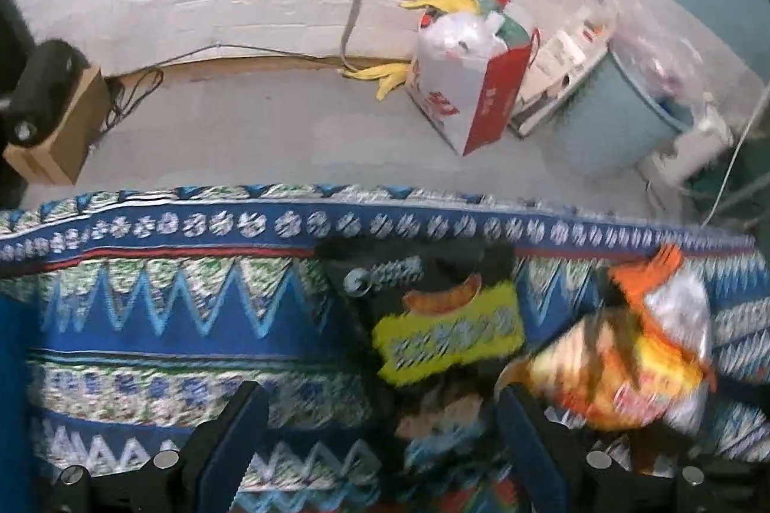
How far from the black noodle snack packet at pixel column 434, row 310 is the patterned cloth at pixel column 171, row 297? Answer in a sentence.
distance from the patterned cloth at pixel column 171, row 297 to the black noodle snack packet at pixel column 434, row 310 is roughly 4.6 inches
How wide do my fingers need to spread to hold the black noodle snack packet? Answer in a sentence.
In reality, the black noodle snack packet is 2.6 inches wide.
